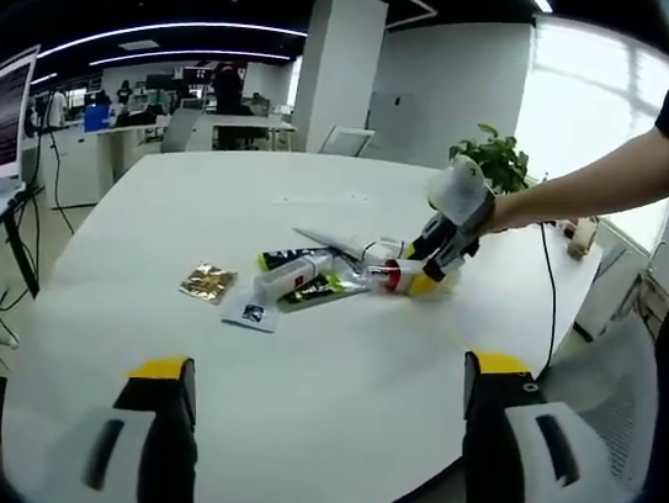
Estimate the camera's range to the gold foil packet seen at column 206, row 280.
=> Approx. 0.323 m
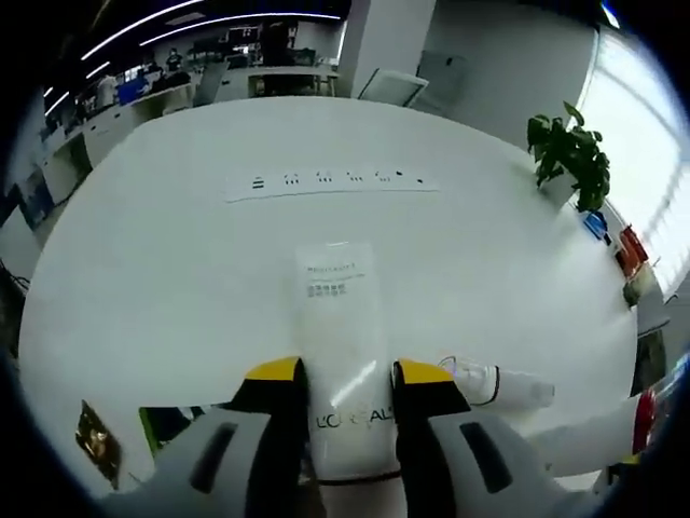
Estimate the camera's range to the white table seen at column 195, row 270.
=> Approx. 0.168 m
